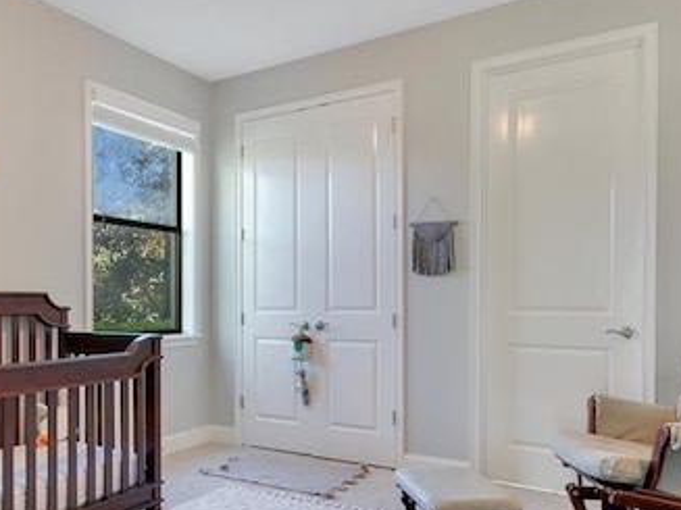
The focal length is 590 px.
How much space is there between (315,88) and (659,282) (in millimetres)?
2319

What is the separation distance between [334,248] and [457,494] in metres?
1.95

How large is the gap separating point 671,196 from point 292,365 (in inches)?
93.8

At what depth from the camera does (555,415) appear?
3.14 metres

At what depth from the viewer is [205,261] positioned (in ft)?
13.9

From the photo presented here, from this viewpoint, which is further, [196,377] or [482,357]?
[196,377]

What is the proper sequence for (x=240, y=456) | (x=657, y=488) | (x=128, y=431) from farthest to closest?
(x=240, y=456)
(x=128, y=431)
(x=657, y=488)

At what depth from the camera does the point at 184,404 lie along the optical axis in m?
4.01

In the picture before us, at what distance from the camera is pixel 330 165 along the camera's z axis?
3867 mm

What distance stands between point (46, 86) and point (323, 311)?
81.2 inches

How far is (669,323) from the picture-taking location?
2.91 meters

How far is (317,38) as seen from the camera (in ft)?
12.2

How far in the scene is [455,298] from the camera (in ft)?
11.2

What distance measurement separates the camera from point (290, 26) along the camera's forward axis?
3.54 m

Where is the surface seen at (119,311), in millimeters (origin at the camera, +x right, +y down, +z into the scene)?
(-1417, 367, 3683)

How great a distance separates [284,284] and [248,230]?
481 millimetres

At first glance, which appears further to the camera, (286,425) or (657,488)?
(286,425)

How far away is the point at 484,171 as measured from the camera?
3.39 meters

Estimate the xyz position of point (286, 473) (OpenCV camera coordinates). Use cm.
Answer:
(-33, 130, 340)

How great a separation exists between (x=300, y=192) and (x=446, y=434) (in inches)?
70.5

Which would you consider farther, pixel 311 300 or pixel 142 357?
pixel 311 300

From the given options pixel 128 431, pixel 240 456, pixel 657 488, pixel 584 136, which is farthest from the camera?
pixel 240 456

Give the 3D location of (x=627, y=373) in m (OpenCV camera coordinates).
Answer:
(1.42, 0.60, 2.97)
